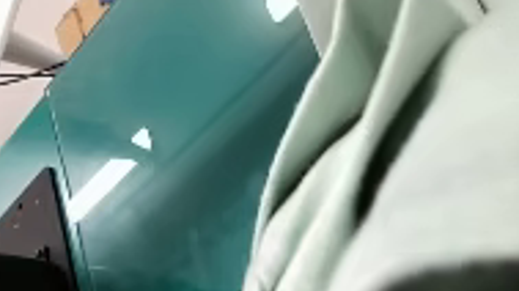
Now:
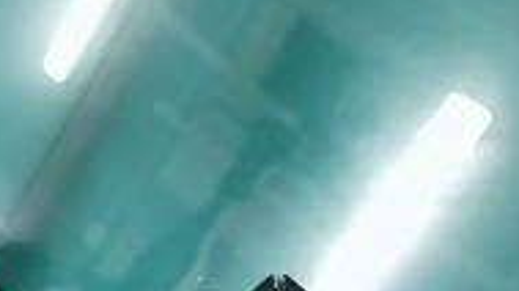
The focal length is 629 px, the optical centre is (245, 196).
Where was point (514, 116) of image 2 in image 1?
out of view
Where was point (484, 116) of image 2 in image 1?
out of view
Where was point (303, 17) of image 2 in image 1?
out of view
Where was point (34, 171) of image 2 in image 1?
[172, 235]
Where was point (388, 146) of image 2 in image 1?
out of view
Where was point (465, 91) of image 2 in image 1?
out of view
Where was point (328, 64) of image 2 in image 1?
out of view
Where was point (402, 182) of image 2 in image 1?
out of view
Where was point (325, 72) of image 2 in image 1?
out of view
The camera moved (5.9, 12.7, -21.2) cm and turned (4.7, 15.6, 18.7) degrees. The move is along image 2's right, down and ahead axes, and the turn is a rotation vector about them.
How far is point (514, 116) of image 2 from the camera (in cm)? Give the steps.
In image 1: out of view, so can't triangulate
Estimated depth ≈ 41.5 cm
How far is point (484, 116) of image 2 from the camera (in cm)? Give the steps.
In image 1: out of view, so can't triangulate
Estimated depth ≈ 42.5 cm
